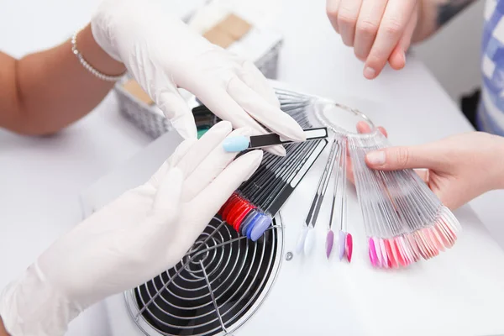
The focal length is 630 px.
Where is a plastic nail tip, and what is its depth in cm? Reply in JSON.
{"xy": [378, 253], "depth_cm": 56.2}
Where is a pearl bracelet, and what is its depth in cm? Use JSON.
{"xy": [88, 65], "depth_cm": 71.2}
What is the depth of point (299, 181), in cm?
60.5
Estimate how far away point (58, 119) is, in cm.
75.1
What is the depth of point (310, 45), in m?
0.87
